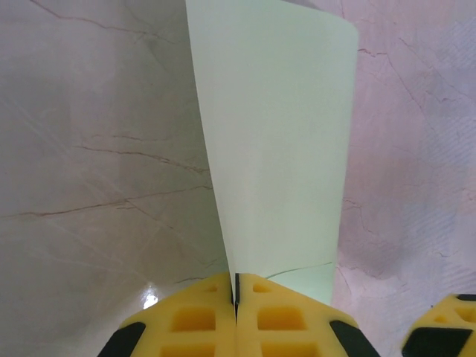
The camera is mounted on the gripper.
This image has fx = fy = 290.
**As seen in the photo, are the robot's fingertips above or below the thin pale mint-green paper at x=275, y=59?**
Below

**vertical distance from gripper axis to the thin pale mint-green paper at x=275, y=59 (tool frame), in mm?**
up 64

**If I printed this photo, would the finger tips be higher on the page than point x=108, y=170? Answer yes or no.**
No

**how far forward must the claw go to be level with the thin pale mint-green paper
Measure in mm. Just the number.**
55

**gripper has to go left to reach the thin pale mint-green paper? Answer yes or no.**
No

